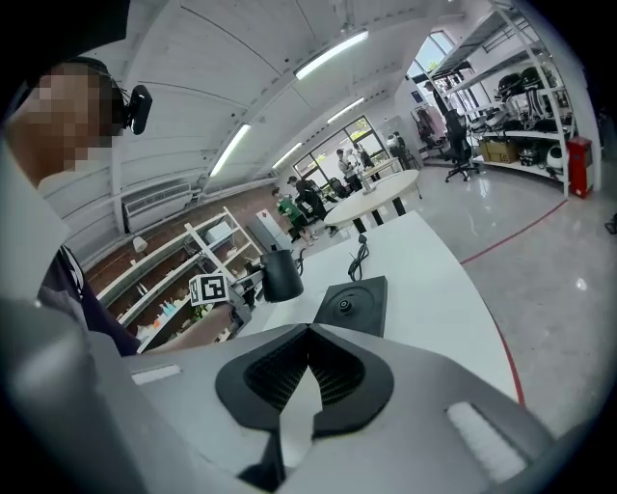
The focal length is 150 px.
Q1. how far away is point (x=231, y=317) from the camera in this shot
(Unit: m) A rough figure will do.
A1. 0.31 m

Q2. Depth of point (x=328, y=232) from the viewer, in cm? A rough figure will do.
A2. 381 cm

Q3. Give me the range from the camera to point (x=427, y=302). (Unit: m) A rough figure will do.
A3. 0.22 m

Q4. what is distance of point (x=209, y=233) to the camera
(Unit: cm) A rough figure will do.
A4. 242 cm

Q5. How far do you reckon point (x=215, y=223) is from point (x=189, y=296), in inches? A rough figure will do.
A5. 64 in

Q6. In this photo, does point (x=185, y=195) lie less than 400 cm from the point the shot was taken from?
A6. yes

